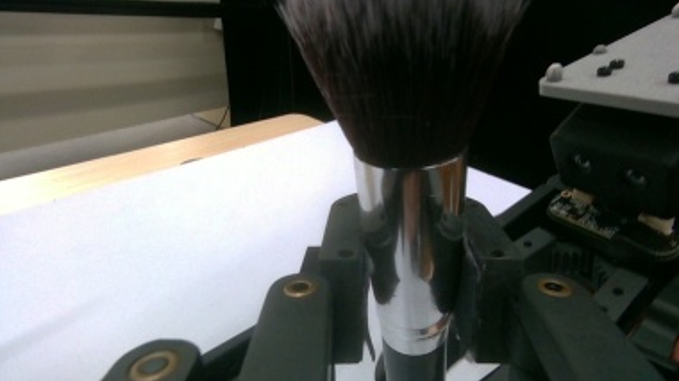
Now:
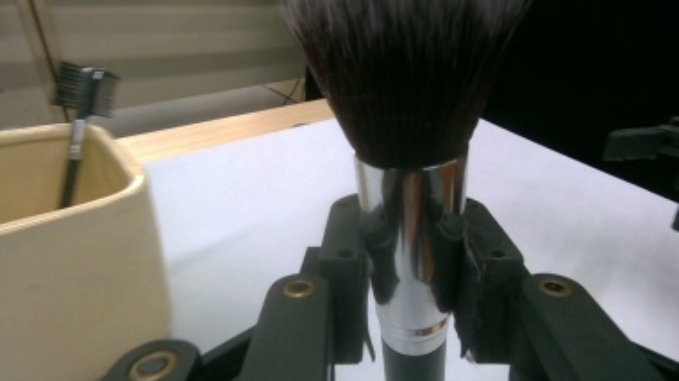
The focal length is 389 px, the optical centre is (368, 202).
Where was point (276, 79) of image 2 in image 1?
[201, 108]
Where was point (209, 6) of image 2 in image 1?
[116, 34]
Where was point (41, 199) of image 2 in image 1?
out of view
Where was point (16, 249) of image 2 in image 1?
out of view
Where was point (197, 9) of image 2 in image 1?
[102, 38]
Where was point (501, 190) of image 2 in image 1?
hidden
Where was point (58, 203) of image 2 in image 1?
out of view
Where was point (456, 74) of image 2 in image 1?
on the gripper
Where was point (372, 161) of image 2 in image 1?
on the gripper
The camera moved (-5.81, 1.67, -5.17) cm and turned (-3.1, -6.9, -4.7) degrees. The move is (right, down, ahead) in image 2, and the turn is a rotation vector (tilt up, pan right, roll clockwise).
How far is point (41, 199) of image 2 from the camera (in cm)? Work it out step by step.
Same point in image 1: out of view, so can't triangulate
Depth by eye ≈ 20.4 cm
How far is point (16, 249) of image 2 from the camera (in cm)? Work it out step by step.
Same point in image 1: out of view, so can't triangulate
Depth by eye ≈ 14.0 cm
